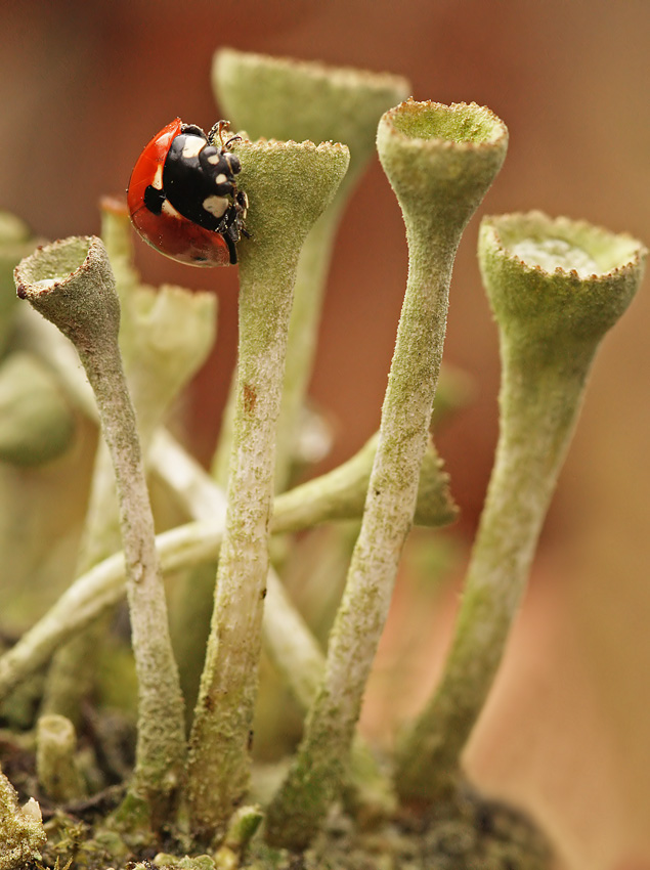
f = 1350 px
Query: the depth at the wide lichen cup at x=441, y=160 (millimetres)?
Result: 44 mm
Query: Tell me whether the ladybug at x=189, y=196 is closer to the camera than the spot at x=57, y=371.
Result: yes
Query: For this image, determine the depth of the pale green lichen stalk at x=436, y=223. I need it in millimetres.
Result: 46 mm
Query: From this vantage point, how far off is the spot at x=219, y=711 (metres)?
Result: 0.05 m
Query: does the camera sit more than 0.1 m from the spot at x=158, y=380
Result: no
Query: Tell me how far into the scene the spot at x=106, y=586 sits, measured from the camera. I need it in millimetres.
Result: 57 mm
